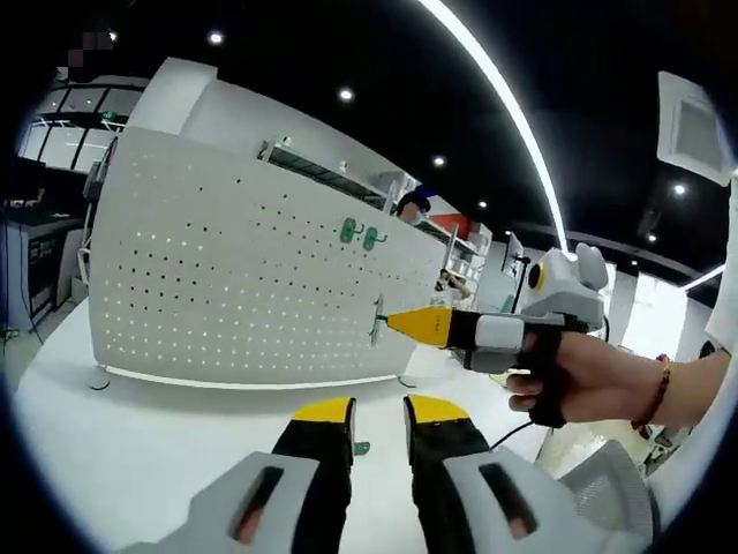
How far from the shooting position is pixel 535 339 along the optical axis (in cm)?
13.6

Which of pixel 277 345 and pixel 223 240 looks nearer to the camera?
pixel 223 240

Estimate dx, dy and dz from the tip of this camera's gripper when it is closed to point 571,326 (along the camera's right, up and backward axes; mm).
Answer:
(149, 18, -12)

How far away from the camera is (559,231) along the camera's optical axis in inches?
136.90

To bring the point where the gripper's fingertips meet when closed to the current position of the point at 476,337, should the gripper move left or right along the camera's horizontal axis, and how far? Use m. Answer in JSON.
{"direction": "right", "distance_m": 0.068}

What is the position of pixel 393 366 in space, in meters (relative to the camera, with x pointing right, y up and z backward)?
(0.048, -0.214, -0.598)

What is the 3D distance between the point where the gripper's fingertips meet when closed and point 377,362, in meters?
0.453

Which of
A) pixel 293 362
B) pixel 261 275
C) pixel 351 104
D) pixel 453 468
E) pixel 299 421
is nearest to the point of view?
pixel 453 468

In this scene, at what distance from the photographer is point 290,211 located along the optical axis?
0.344 meters

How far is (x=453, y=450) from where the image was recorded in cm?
6.1

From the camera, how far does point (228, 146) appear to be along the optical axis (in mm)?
1937

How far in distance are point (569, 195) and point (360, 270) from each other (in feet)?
13.529

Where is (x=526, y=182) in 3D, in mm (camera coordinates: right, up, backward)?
(2426, 1594, -3129)

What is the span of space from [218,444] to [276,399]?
15.7cm

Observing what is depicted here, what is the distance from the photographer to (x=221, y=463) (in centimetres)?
18.8

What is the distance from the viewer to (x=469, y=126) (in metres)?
2.412

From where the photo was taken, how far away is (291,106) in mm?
2244

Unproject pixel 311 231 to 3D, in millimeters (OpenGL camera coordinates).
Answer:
(-101, 82, -376)

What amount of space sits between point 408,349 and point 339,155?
115.79 inches

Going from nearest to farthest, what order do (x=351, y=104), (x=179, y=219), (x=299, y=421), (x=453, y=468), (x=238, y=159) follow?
1. (x=453, y=468)
2. (x=299, y=421)
3. (x=179, y=219)
4. (x=238, y=159)
5. (x=351, y=104)

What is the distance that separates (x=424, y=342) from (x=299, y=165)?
8.476 feet

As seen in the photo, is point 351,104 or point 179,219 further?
point 351,104

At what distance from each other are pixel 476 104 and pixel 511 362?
290.6cm

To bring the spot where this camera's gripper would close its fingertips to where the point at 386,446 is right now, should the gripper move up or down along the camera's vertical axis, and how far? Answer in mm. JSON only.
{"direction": "down", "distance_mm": 215}

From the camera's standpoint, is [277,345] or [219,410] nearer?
[219,410]

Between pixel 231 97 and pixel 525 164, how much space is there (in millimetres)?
3849

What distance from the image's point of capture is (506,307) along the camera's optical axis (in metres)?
1.959
